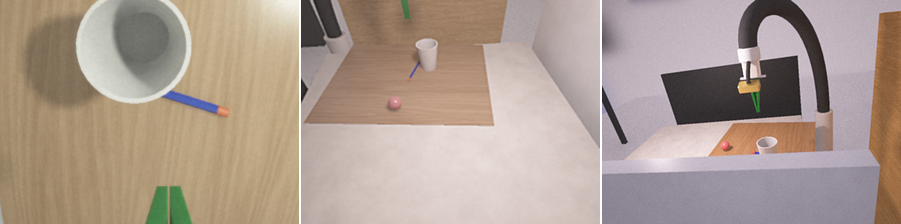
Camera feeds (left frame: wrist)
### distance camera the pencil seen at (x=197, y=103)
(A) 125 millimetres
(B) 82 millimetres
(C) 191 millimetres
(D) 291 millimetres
D

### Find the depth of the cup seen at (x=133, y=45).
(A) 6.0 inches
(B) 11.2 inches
B

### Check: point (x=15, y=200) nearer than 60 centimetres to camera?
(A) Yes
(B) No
A

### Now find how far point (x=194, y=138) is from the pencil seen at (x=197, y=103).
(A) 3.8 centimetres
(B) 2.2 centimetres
A

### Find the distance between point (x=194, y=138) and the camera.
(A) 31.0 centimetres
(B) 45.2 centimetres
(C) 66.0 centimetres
A

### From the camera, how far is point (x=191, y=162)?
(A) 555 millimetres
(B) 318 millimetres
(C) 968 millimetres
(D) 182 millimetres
B

